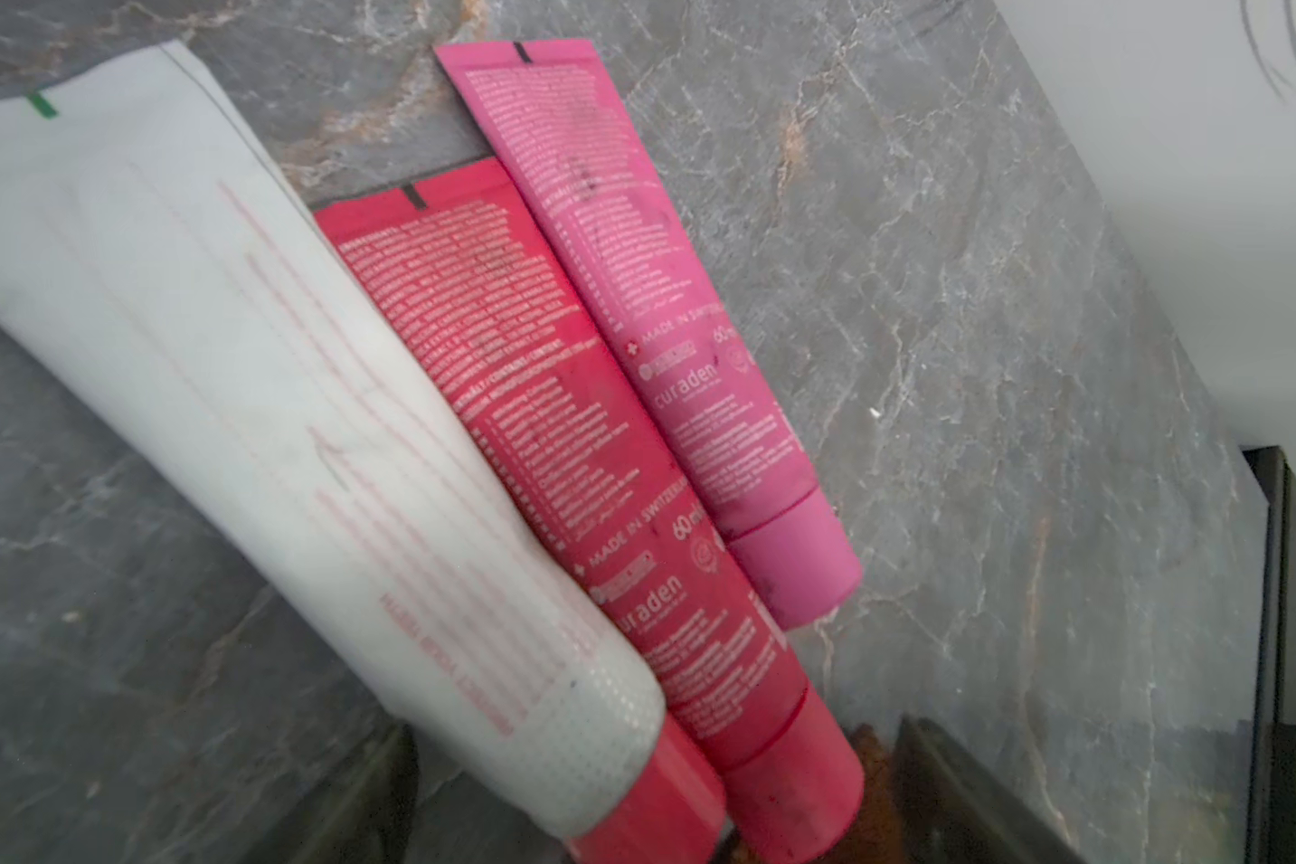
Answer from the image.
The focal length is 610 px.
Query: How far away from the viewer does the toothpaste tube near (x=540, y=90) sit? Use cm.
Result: Maybe 15.1 cm.
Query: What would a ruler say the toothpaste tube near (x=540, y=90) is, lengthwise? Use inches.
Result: I make the toothpaste tube near (x=540, y=90) about 5.9 in.
